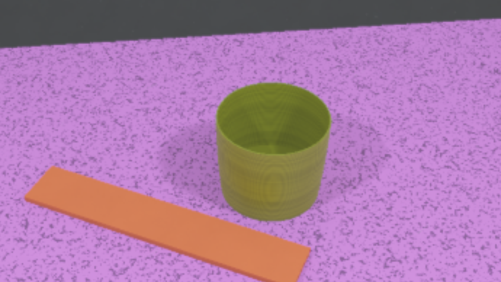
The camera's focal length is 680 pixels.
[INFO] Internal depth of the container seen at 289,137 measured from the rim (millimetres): 50
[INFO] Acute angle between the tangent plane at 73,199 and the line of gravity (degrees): 90
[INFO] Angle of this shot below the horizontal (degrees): 41
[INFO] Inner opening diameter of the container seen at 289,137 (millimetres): 66
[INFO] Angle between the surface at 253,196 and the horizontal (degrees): 87
